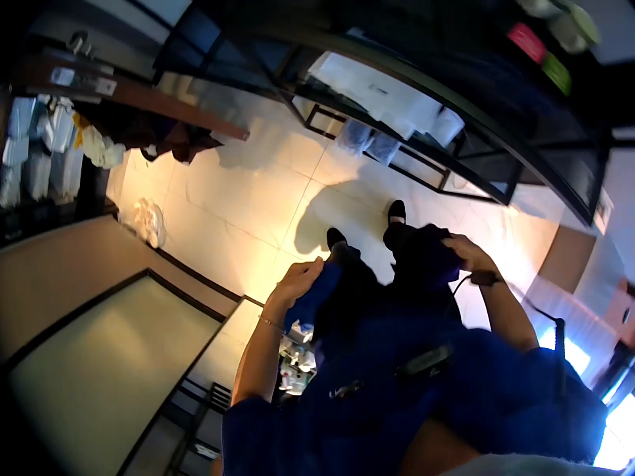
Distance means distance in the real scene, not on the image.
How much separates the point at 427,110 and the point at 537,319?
1620 mm

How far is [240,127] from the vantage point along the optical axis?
110.0 centimetres

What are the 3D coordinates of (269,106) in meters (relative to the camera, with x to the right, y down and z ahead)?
(-0.253, -0.646, 1.075)

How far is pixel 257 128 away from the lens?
43.29 inches

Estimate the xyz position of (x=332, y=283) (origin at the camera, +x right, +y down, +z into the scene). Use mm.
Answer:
(32, 100, 533)

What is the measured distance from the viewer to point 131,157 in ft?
3.79

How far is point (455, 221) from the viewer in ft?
3.56

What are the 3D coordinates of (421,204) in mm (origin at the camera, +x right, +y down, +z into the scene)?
(498, -160, 1088)

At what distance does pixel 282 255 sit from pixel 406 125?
2.921 ft

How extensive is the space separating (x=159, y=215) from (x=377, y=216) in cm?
120.5

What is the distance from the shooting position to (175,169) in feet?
3.84

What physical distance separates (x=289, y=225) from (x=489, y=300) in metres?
0.95

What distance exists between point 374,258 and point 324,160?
20.62 inches

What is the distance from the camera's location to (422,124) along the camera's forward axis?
497mm

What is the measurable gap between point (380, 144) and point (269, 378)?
3.274 feet

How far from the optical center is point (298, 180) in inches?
44.82

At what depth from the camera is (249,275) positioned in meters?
1.27

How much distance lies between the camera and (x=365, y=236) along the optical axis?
1139 millimetres

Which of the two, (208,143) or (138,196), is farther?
(138,196)
